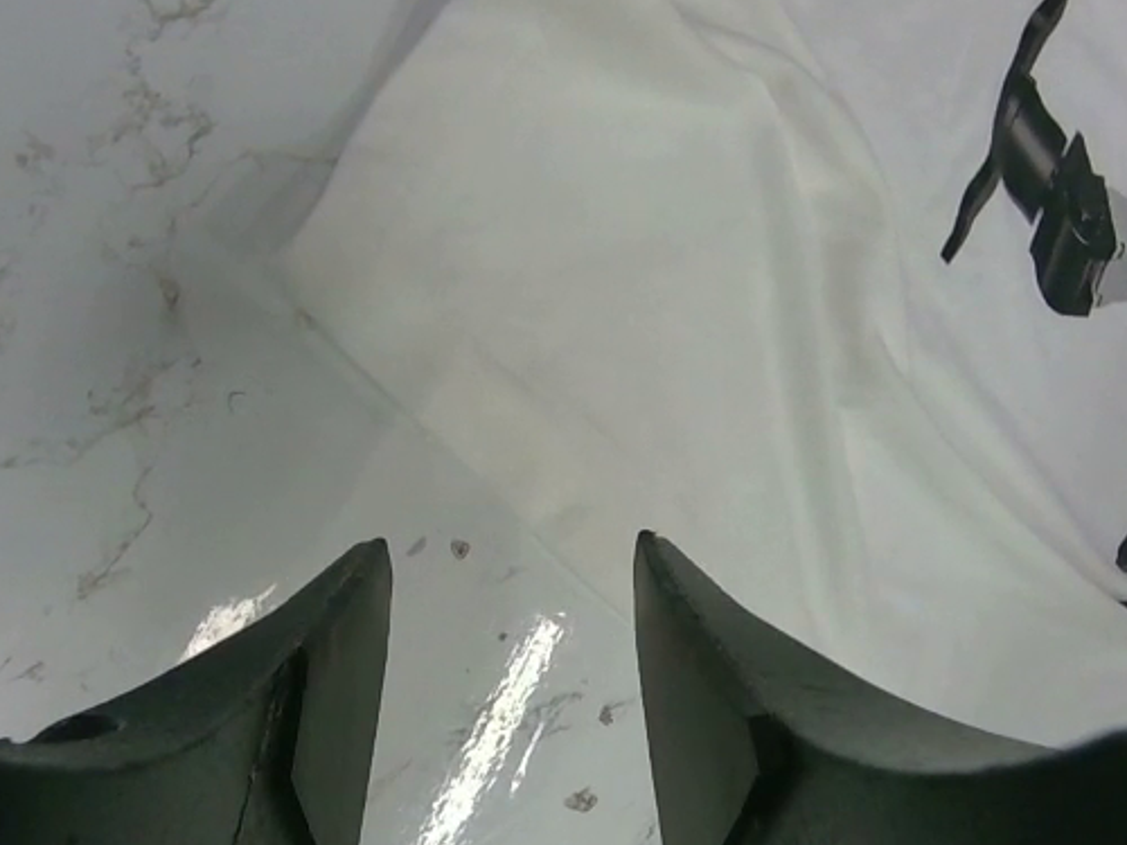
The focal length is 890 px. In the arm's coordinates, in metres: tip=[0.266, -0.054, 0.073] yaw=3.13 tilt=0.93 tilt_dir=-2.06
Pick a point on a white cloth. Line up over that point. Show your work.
White cloth: at (623, 237)
Spot straight below the gripper: (365, 516)
Gap right in the picture: about 0.072 m
Gap up in the picture: about 0.069 m
Picture right, in the arm's axes = (cos(yaw), sin(yaw)) = (cos(3.13), sin(3.13)) = (-1.000, 0.012)
Picture up, in the arm's axes = (-sin(yaw), cos(yaw)) = (-0.012, -1.000)
Move = gap right * picture right + gap up * picture up = 0.072 * (-1.000, 0.012) + 0.069 * (-0.012, -1.000) = (-0.073, -0.068) m
Target = tip + move = (0.266, -0.054) + (-0.073, -0.068) = (0.193, -0.122) m
Distance to move = sqrt((-0.073)^2 + (-0.068)^2) = 0.100 m
Lined up before the move (within 0.02 m)? 0.100 >= 0.02, so no
